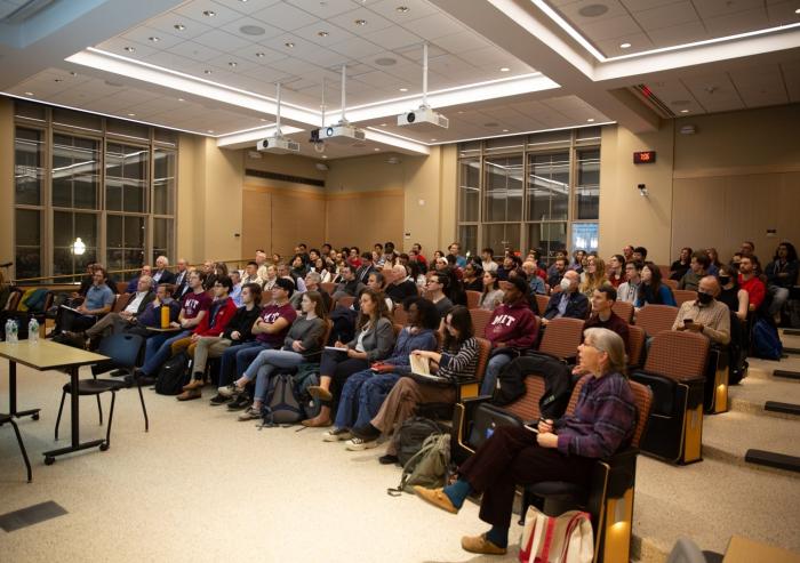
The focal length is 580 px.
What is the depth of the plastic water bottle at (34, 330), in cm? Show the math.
Opposite edges: (33, 316), (33, 340)
Real size ≈ 20.3 cm
Apparent size = 340 − 316 = 24 px
Depth = focal length × real size / apparent size = 580 × 20.3 / 24 = 490.6 cm
